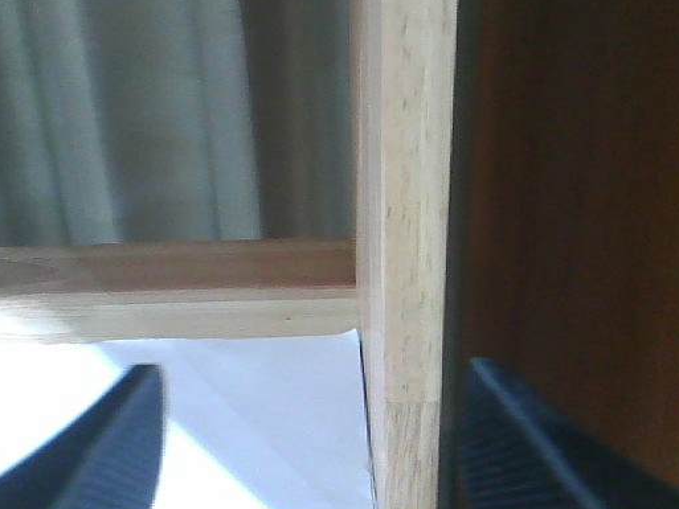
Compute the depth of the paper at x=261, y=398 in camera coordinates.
roughly 12.9 in

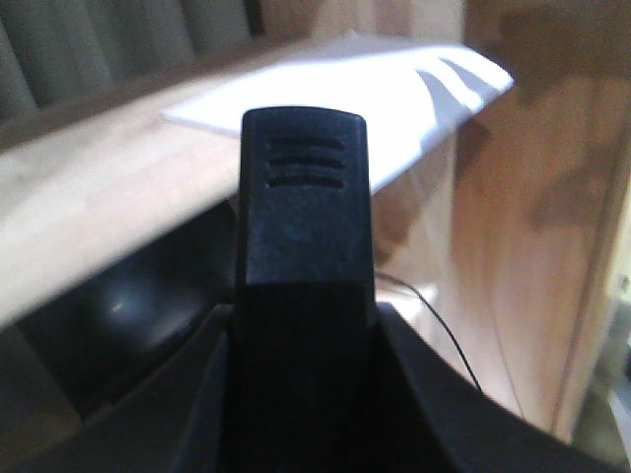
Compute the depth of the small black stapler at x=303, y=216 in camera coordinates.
roughly 4.0 in

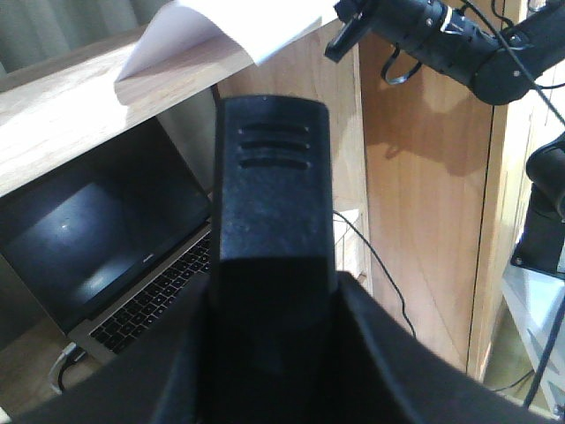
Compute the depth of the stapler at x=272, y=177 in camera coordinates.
roughly 4.0 in

